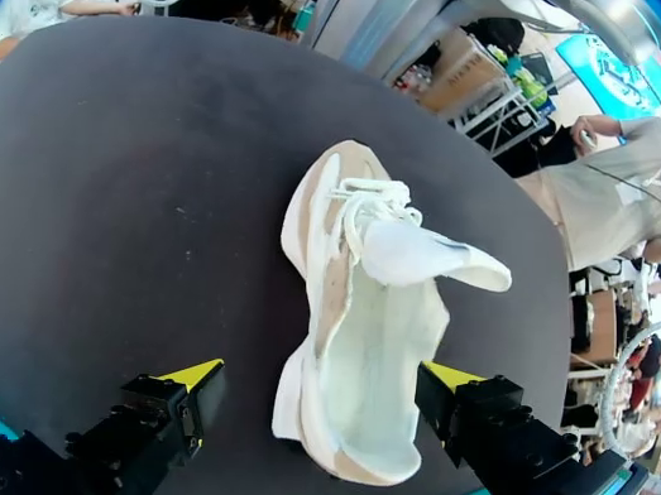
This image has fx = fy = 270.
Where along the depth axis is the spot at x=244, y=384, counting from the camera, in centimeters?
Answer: 19.5 cm
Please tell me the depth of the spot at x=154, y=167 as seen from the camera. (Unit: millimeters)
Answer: 213 mm
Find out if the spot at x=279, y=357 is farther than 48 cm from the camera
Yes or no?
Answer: No
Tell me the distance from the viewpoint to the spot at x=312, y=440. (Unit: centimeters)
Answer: 13.2 cm
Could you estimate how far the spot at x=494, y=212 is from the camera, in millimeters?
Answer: 423 mm
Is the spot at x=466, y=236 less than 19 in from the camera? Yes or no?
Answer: Yes
